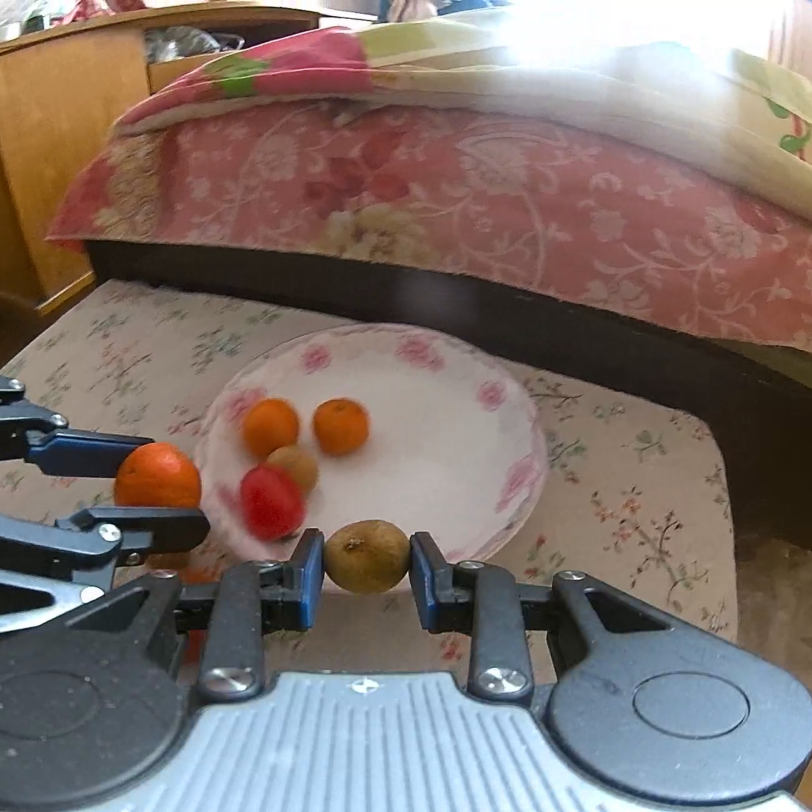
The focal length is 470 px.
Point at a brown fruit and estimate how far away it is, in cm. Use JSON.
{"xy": [368, 553], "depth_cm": 13.2}
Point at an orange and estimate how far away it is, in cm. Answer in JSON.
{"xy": [271, 426], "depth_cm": 24.0}
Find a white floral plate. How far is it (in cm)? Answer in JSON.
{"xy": [451, 461], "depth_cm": 25.0}
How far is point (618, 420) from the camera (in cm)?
27.1
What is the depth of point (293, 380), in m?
0.286
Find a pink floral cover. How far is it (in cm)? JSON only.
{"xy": [531, 204], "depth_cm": 25.4}
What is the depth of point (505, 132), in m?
0.244
